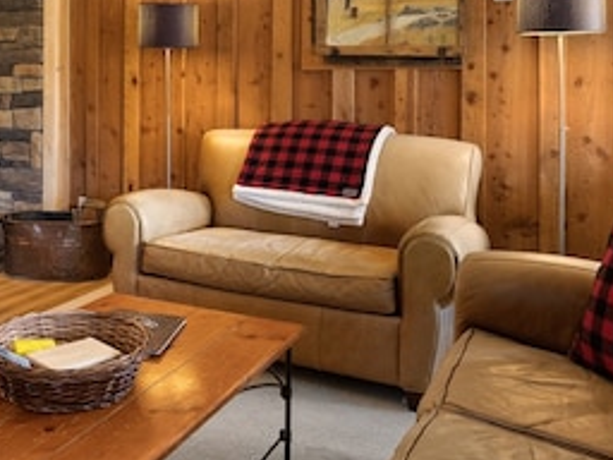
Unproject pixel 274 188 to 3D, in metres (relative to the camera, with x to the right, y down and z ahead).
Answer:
(-0.17, -0.20, 3.97)

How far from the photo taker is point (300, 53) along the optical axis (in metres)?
4.50

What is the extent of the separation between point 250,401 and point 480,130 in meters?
1.91

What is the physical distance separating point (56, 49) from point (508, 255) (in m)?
3.59

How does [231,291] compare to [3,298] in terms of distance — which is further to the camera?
[3,298]

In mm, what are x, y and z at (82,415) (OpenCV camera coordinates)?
(-468, 389, 1668)

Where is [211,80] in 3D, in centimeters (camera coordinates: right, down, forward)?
(-56, -87, 474)

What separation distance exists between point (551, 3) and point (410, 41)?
0.88 metres

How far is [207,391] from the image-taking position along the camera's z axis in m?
1.88

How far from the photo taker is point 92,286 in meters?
4.65

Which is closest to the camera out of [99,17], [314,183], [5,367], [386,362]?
[5,367]

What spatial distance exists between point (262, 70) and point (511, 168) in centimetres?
141

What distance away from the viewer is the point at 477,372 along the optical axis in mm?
2127

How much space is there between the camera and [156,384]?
1.89 m

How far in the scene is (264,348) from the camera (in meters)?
2.22

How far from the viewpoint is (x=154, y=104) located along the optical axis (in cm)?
490

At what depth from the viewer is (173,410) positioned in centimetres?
174

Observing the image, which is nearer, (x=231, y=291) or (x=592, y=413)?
(x=592, y=413)

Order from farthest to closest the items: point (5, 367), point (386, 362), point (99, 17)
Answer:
point (99, 17) → point (386, 362) → point (5, 367)

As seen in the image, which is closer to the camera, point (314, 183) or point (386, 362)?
point (386, 362)

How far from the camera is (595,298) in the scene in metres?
2.19

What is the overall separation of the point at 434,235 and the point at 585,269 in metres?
0.72

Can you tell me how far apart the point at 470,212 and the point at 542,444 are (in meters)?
2.14
